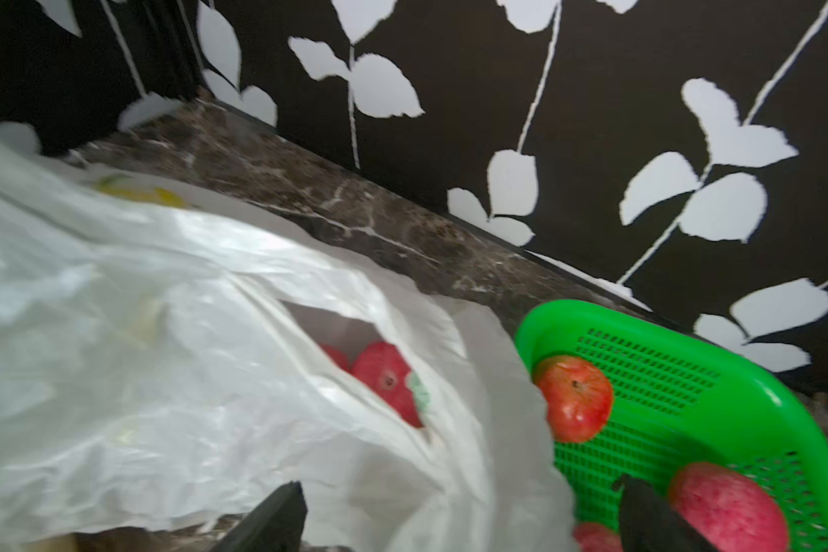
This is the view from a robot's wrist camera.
In a list sorted by increasing x-coordinate, would an object exactly at the image centre come before or after the red apple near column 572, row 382?
A) before
B) after
A
Is the strip of image to the left of the red apple narrower than the strip to its right?
A) yes
B) no
B
